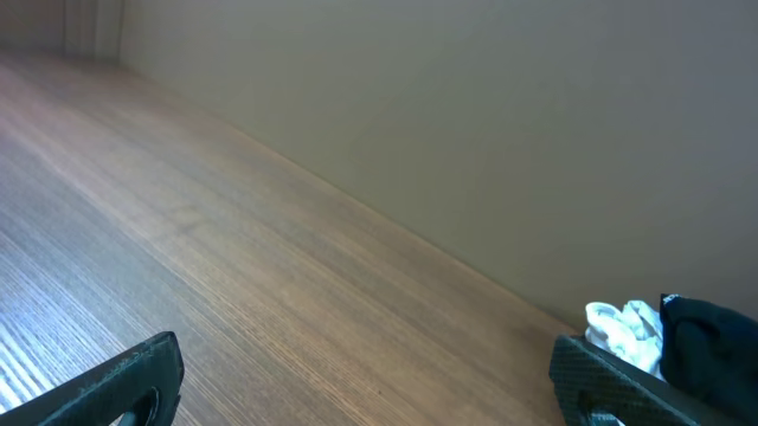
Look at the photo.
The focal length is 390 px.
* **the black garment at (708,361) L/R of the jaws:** Right.
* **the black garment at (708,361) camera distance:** 35.2 cm.
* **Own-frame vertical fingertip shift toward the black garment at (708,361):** Down.
